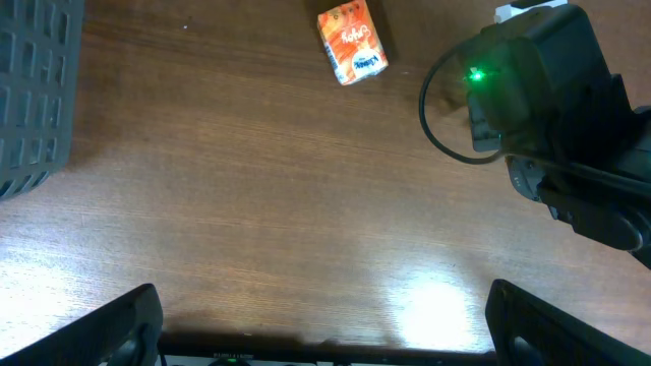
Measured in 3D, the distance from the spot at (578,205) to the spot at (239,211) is 308 millimetres.
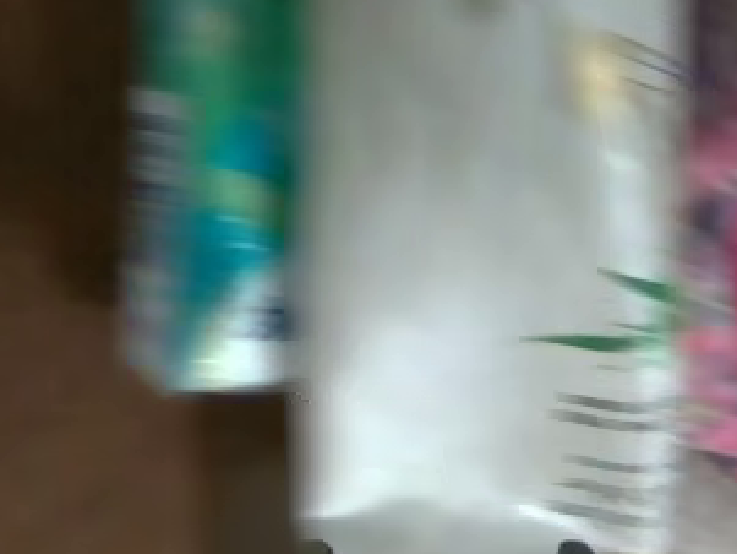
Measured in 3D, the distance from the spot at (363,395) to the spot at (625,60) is 68 millimetres.
